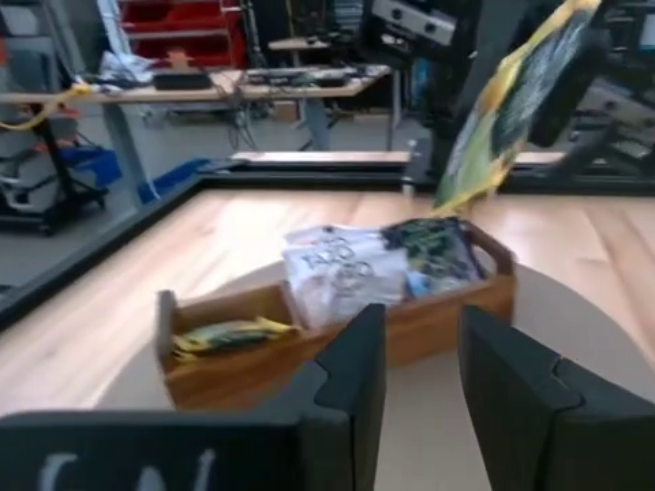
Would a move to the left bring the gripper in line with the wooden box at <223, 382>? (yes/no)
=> Yes
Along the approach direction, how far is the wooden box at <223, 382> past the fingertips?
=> 12.3 centimetres
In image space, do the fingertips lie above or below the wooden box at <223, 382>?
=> Above
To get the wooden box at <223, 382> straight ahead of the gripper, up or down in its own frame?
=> Down
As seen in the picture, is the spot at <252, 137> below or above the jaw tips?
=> Above
